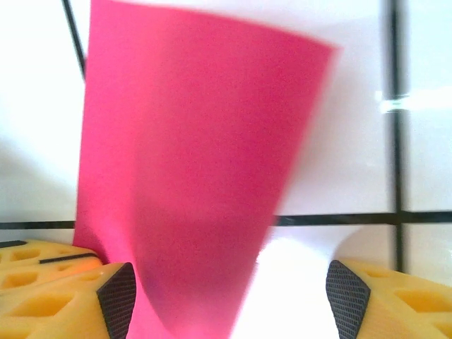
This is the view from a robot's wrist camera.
Does the TCP fall short of the pink paper sheet at [200, 102] after 5 centimetres along its heading?
Answer:
no
In the tool frame, what is the left/right and up/down move toward the pink paper sheet at [200, 102], in cm? No need to be exact. Spell it out.
Answer:
one centimetre to the left, five centimetres up
